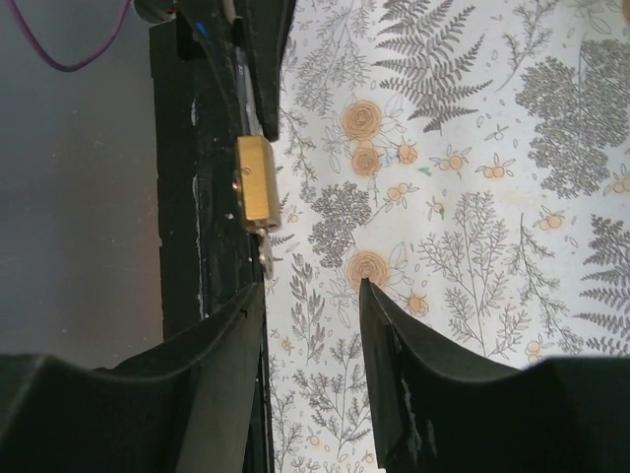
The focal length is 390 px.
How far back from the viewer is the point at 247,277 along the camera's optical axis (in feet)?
1.350

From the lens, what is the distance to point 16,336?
1.724ft

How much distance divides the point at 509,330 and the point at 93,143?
0.521m

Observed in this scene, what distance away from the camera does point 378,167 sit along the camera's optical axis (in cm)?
36.9

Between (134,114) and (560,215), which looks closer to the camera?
(560,215)

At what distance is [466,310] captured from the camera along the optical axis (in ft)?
1.107

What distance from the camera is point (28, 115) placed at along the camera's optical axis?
21.17 inches

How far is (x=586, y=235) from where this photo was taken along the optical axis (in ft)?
1.018

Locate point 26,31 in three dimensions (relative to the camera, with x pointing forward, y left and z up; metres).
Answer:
(0.536, 0.404, 0.293)

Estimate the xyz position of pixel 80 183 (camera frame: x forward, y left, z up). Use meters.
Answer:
(0.498, 0.305, 0.074)

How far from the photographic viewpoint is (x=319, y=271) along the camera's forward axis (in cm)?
38.3

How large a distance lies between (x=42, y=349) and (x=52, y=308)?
56 millimetres

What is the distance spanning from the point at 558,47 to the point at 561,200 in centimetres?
13.0

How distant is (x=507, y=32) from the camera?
0.337 metres

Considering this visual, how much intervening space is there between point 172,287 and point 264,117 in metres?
0.343

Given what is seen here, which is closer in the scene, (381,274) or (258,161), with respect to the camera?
(258,161)

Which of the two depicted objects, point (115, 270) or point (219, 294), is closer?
point (219, 294)

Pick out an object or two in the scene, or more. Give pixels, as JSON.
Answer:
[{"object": "small silvery key", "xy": [267, 254]}]
